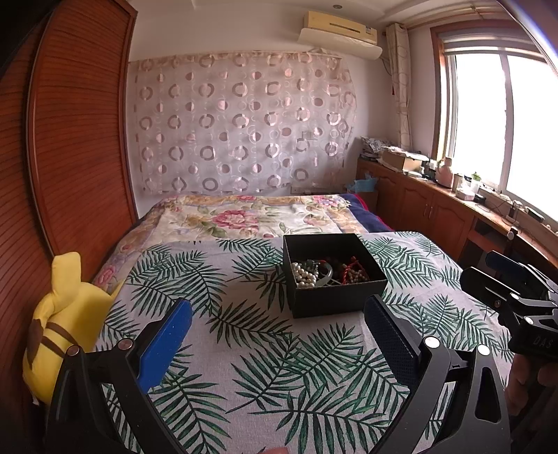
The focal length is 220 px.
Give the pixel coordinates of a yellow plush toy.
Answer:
(62,321)

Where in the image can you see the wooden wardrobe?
(69, 139)

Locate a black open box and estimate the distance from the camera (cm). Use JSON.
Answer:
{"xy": [334, 300], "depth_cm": 25.8}

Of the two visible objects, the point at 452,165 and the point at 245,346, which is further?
the point at 452,165

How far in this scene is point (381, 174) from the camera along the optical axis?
1.82m

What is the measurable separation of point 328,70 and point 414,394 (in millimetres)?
2406

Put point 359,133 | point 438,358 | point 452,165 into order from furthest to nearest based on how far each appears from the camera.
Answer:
point 359,133, point 452,165, point 438,358

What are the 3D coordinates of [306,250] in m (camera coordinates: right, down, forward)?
(0.046, 0.021, 0.356)

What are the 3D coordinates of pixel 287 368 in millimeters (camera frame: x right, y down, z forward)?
(9, 144, 205)

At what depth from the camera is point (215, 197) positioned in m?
1.43

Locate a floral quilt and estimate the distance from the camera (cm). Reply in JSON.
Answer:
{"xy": [251, 216], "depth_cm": 124.7}

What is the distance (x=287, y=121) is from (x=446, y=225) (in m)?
1.66

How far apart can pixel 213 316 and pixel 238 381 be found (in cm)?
10.1

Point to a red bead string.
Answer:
(347,275)

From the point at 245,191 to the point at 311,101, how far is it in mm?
1159

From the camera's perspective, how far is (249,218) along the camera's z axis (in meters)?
1.22

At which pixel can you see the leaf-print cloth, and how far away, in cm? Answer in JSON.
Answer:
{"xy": [244, 349], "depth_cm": 22.5}

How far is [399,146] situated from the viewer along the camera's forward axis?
1.81m

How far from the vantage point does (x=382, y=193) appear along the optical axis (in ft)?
5.99

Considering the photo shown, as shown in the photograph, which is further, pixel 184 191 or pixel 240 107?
pixel 184 191

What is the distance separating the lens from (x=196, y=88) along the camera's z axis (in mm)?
1551

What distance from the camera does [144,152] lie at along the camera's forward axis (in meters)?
1.73

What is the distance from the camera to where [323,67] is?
63.98 inches
